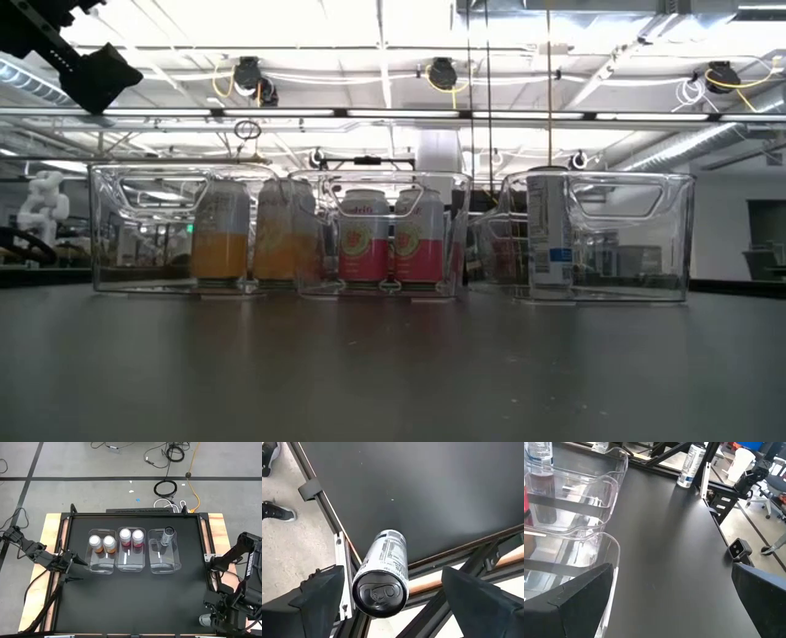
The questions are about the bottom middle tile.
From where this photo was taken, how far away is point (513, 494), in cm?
Approximately 28.5 centimeters.
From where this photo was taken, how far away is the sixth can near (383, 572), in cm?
Approximately 16.6 centimeters.
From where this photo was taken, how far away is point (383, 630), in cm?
Approximately 35.9 centimeters.
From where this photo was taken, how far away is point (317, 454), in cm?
Approximately 28.3 centimeters.
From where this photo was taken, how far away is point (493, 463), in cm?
Approximately 27.5 centimeters.
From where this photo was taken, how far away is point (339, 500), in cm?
Approximately 30.2 centimeters.
